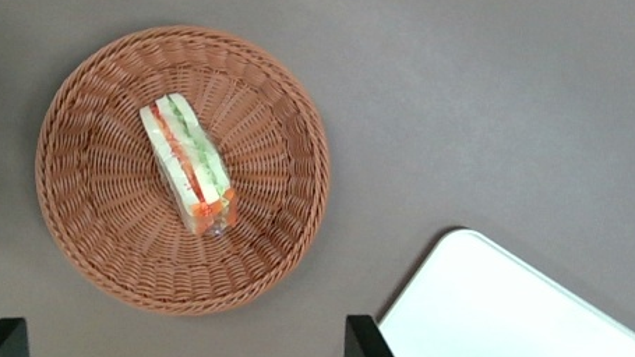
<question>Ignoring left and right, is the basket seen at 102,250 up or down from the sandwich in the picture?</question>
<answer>down</answer>
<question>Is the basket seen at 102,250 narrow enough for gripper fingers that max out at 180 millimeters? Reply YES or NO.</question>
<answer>NO</answer>
